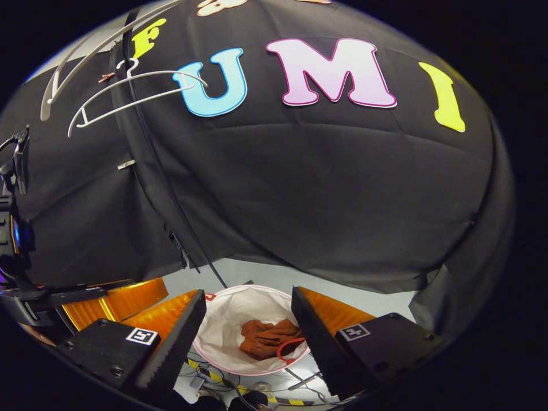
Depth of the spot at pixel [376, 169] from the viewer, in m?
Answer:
It's about 0.481 metres away.
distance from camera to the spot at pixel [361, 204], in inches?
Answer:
22.0 inches, roughly.
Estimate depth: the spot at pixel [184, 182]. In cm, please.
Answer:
Roughly 80.2 centimetres.
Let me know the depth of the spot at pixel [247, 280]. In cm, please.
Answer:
89.9 centimetres.
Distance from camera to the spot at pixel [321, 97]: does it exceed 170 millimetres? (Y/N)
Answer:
Y
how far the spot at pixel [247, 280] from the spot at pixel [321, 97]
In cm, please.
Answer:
Somewhere around 97.5 centimetres.
